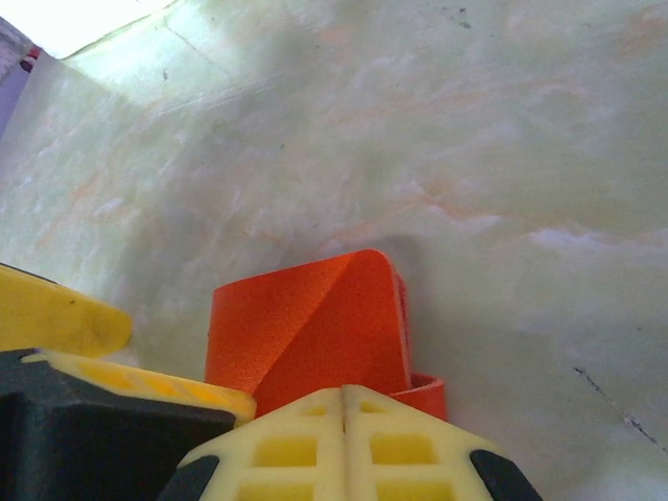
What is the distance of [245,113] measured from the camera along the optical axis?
0.619 ft

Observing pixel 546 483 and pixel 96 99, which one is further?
pixel 96 99

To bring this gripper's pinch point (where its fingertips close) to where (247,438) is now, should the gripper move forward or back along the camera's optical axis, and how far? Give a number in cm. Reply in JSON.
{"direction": "back", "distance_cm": 2.3}

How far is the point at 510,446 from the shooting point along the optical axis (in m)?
0.090

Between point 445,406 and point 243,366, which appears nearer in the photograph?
point 445,406

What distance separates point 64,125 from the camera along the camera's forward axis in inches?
12.95

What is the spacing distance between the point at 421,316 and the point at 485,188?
4.0 cm

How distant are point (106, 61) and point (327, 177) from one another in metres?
0.282

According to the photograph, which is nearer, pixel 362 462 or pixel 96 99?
pixel 362 462

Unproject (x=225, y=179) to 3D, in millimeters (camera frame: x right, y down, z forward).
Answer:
(-49, -32, 181)

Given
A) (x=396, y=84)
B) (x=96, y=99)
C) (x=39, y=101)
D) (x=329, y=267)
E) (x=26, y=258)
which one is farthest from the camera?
(x=39, y=101)

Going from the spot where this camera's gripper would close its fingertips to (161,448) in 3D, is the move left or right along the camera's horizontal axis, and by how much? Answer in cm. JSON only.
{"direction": "left", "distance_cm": 3.2}

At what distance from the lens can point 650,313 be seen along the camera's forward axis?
83mm

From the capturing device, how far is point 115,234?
0.221 meters

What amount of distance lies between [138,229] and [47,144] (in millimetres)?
205

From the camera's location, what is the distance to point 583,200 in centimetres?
9.7

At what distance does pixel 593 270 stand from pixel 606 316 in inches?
0.42

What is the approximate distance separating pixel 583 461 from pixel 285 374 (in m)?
0.073

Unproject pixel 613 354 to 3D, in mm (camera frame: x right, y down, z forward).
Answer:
(58, 22, 85)

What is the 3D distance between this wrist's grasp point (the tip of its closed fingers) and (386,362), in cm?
1.6

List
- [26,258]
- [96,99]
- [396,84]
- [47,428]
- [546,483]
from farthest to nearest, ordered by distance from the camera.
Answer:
[96,99] > [26,258] > [396,84] > [546,483] > [47,428]

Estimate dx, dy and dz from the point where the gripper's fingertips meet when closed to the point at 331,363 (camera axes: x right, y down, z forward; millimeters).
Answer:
(-3, -7, 14)

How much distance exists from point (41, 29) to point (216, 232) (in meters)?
0.328

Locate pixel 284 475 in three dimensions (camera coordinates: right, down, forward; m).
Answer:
(-0.008, 0.033, 0.059)

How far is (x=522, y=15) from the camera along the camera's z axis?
12.3cm

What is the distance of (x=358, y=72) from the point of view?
6.11 inches

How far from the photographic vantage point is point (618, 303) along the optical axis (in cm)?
8.7
